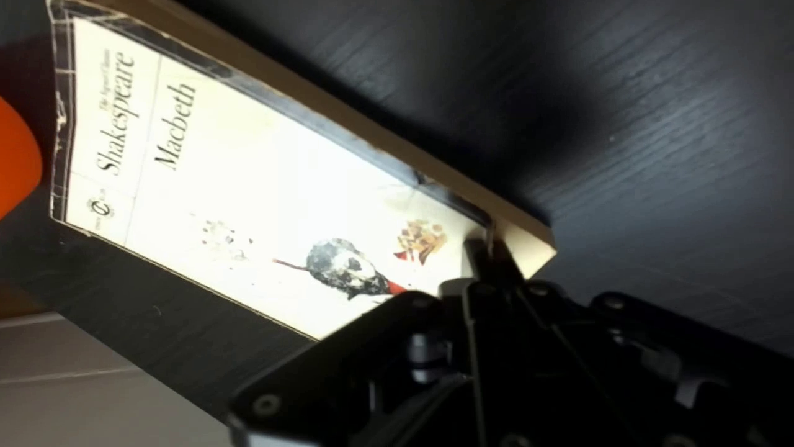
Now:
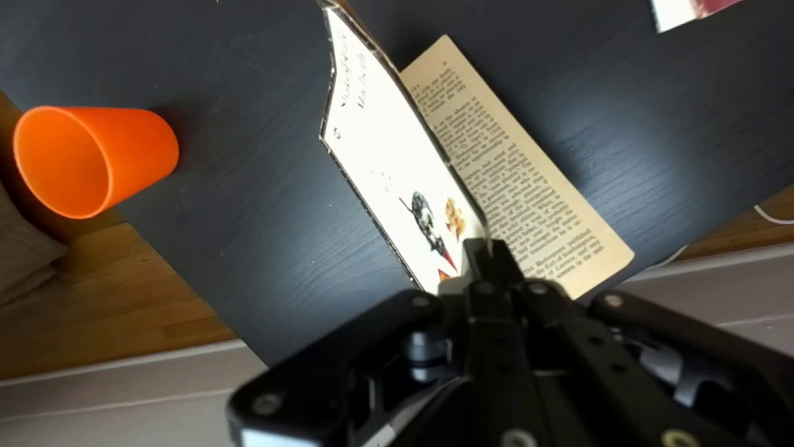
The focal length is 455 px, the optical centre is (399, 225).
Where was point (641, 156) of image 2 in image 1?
out of view
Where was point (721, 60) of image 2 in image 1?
out of view
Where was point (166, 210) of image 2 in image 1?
[39, 246]
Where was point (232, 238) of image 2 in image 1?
[171, 294]
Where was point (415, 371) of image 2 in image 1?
moved
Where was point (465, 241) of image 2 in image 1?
moved
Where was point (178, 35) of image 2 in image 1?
out of view
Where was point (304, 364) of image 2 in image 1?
on the gripper
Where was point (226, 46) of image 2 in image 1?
out of view
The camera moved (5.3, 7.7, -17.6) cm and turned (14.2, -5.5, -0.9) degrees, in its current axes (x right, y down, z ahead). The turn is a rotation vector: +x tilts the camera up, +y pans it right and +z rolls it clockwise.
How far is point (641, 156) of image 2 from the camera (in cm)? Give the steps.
Same point in image 1: out of view, so can't triangulate
Depth by eye ≈ 30.3 cm
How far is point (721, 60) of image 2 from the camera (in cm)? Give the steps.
Same point in image 1: out of view, so can't triangulate
Depth by eye ≈ 27.4 cm
